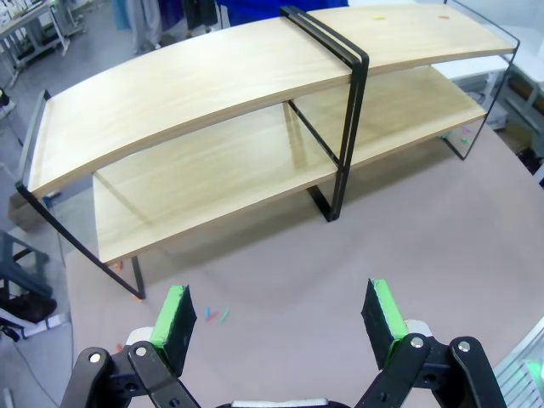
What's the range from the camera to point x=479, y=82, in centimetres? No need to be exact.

142 cm

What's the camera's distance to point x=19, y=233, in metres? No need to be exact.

1.61 m

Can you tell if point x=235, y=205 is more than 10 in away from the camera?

yes

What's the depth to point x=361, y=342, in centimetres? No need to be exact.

49 cm

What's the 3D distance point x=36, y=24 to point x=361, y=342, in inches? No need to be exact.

193 in

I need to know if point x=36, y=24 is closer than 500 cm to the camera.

yes

